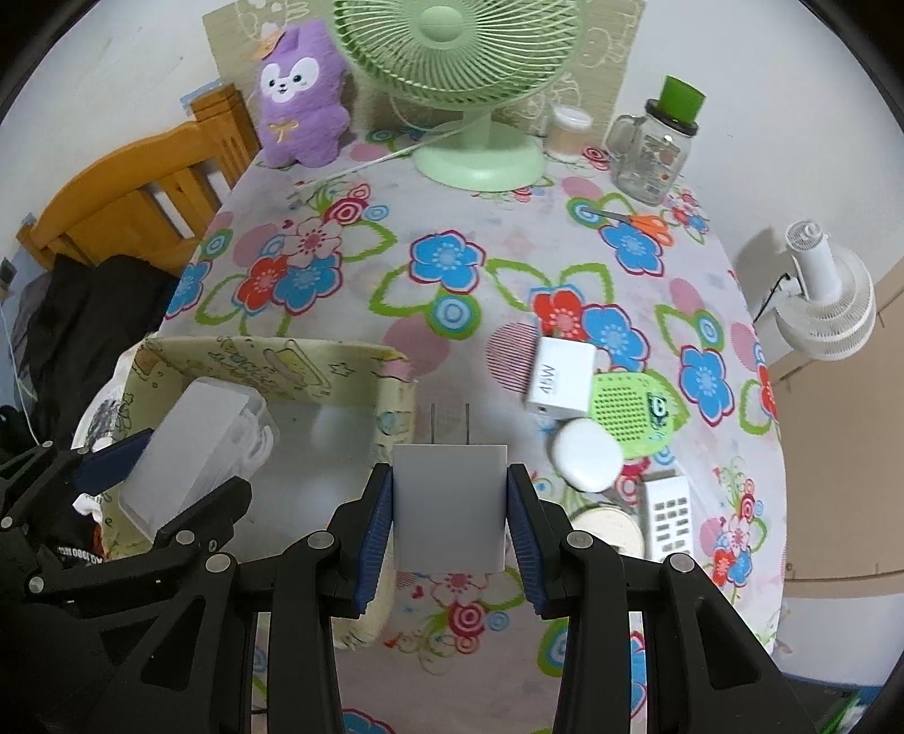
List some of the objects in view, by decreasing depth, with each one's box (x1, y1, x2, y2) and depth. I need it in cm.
- orange scissors: [599, 211, 674, 247], 35.4 cm
- white round container: [545, 106, 593, 162], 34.3 cm
- glass jar: [607, 99, 698, 206], 30.1 cm
- green plastic comb: [589, 372, 674, 460], 26.0 cm
- fabric storage box: [101, 337, 415, 561], 25.5 cm
- white round container: [572, 505, 645, 559], 23.3 cm
- white round container: [550, 418, 625, 493], 22.8 cm
- white remote control: [645, 475, 693, 562], 21.4 cm

